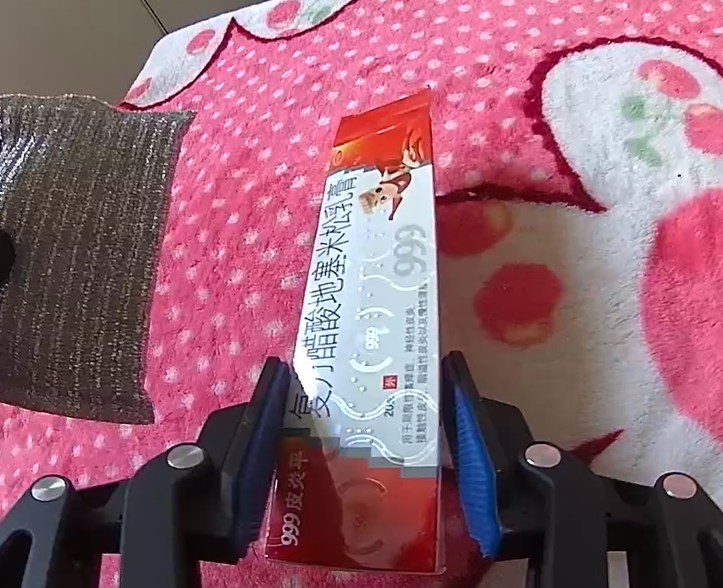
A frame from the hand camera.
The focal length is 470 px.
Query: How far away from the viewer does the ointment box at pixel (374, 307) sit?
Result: 4.8 in.
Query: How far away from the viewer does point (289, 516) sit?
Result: 4.0 in.
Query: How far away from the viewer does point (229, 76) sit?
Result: 11.7 in.
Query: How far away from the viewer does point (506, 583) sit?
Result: 4.5 in.
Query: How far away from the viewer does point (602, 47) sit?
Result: 7.8 in.
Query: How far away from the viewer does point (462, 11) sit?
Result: 9.6 in.
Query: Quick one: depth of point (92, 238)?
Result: 5.5 in.
